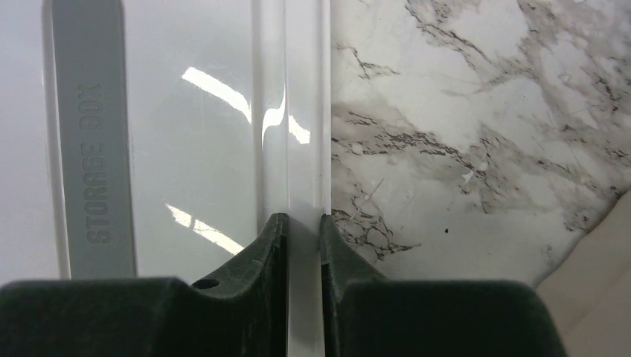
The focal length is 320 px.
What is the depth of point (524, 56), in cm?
16.3
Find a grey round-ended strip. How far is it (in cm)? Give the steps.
Pixel: (86, 18)
Edges: (60, 140), (127, 136)
Apparent size = √((127 - 60)² + (140 - 136)²) = 67 px
Actual size ≈ 3.3 cm
Depth = focal length × actual size / apparent size = 320 × 3.3 / 67 = 15.8 cm
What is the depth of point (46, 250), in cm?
16.5
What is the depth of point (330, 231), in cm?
11.6
